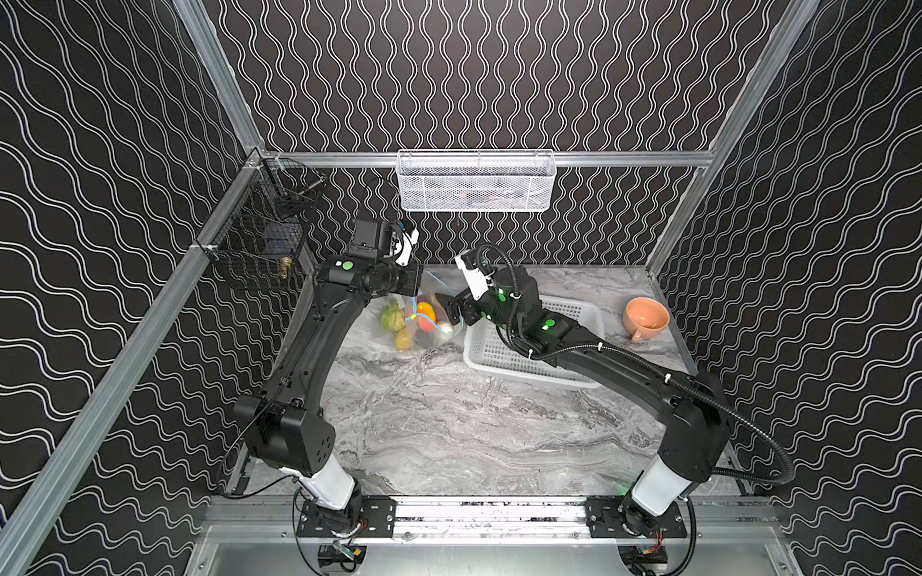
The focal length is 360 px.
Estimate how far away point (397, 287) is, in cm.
68.3
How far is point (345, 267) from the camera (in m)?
0.539
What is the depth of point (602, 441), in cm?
86.6
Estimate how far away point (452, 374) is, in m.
0.975
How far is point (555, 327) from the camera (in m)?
0.593
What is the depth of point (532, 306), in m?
0.601
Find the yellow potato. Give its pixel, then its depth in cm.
(406, 338), 96.6 cm
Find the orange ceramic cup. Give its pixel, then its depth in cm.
(643, 317), 106.5 cm
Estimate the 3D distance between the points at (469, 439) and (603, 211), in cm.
78.0
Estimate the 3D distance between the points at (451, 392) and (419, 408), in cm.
9.1
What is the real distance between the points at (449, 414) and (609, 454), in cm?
39.3
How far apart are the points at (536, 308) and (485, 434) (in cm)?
42.3
